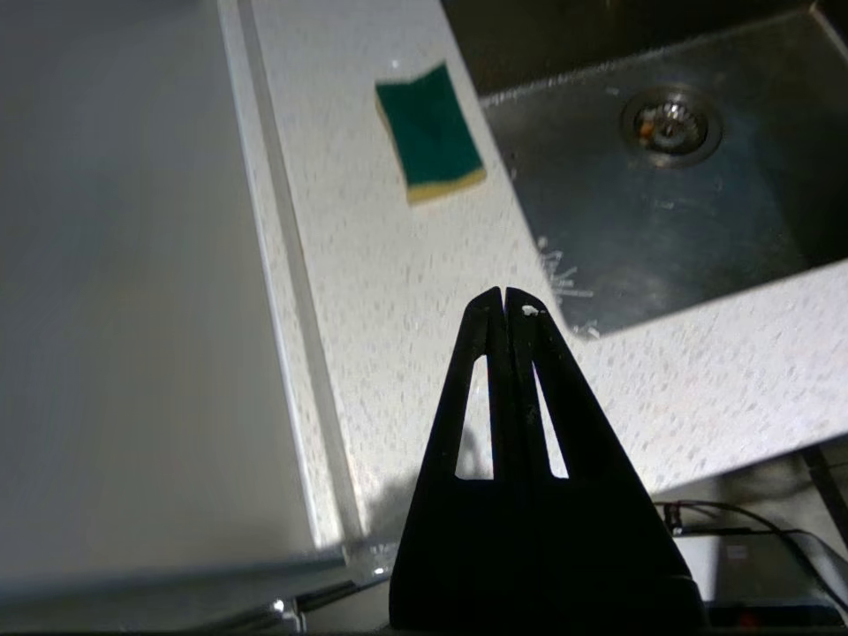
9.3 centimetres wide hole, the sponge at pixel (429,133) pass or not
Reply YES or NO. Answer: YES
